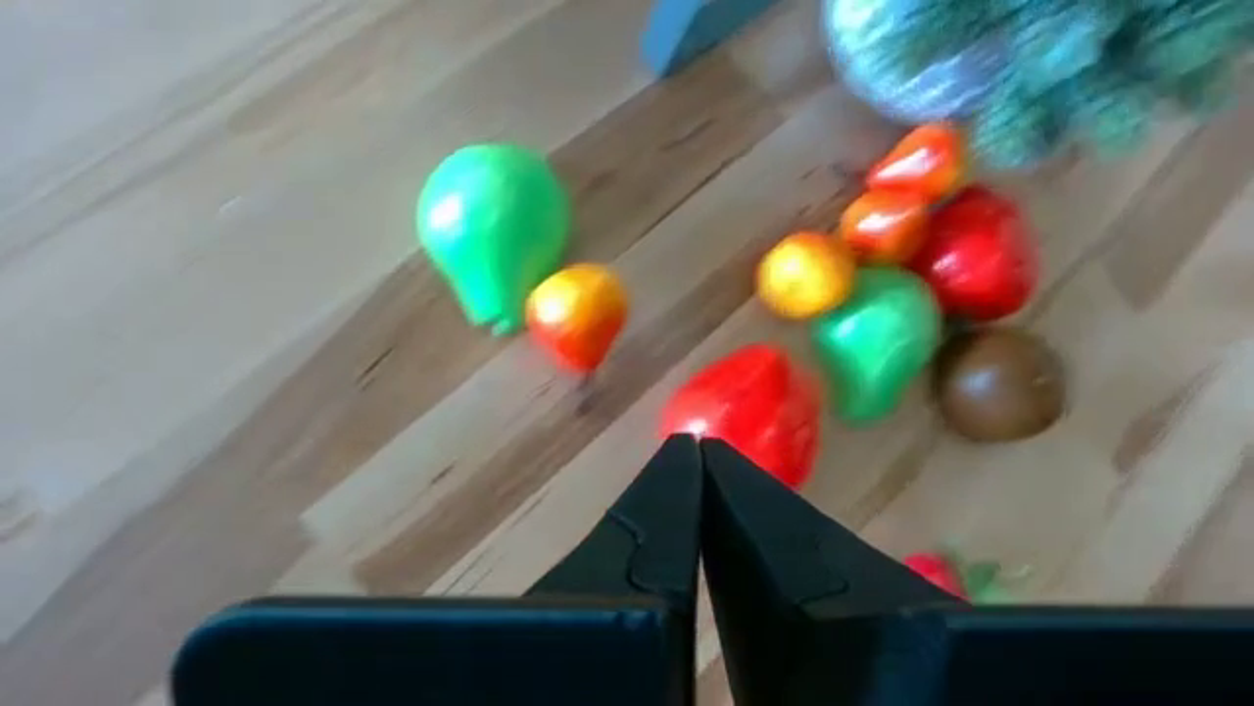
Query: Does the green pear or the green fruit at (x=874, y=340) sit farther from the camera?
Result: The green fruit
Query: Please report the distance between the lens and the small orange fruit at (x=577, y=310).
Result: ~202 millimetres
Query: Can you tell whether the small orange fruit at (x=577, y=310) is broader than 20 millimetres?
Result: Yep
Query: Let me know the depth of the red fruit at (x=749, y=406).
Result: ~217 millimetres
